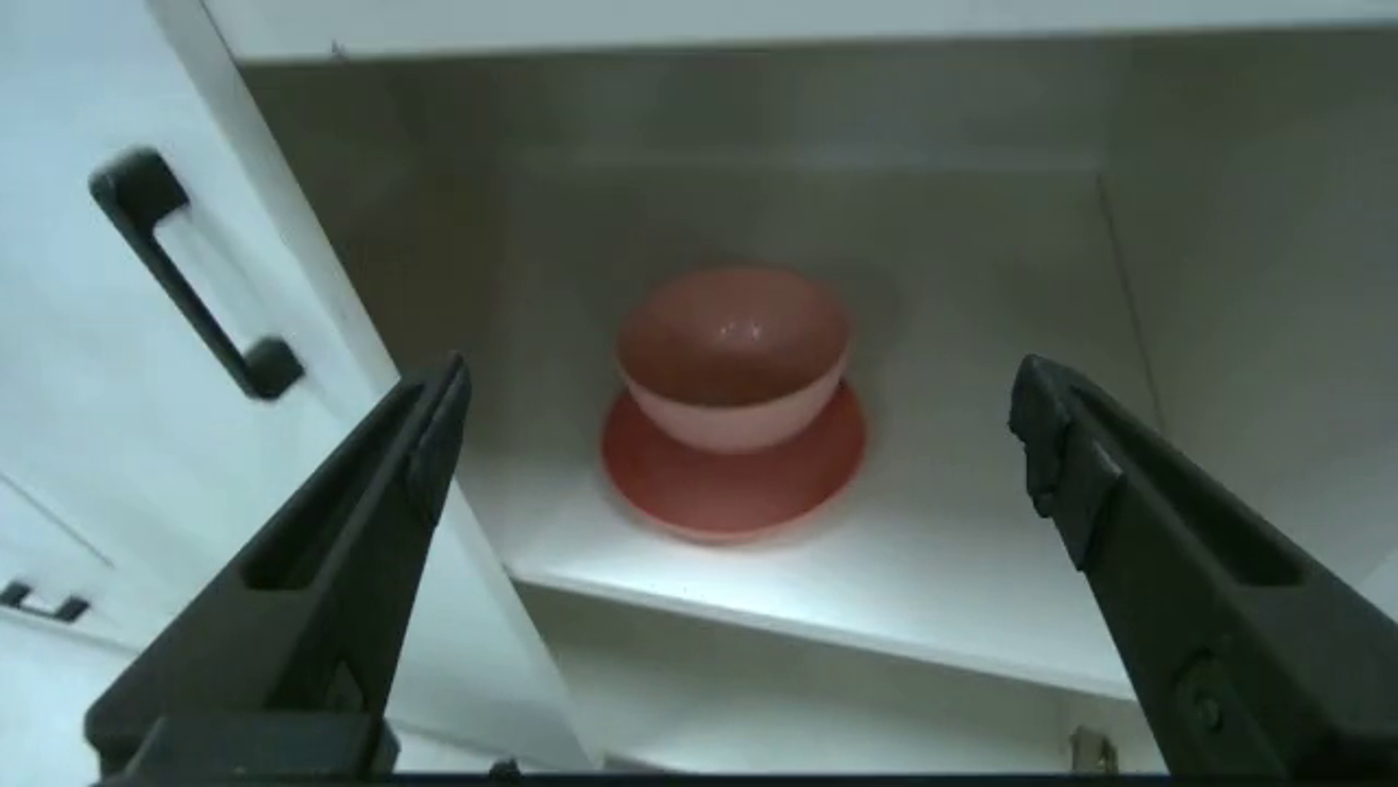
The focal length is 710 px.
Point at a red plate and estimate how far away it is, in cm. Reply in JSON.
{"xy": [739, 473], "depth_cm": 41.5}
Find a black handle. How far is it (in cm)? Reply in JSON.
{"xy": [151, 195], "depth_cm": 23.1}
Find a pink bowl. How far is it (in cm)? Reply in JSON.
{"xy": [735, 348], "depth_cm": 47.9}
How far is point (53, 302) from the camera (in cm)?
29.3
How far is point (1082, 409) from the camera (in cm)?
10.5
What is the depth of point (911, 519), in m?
0.393
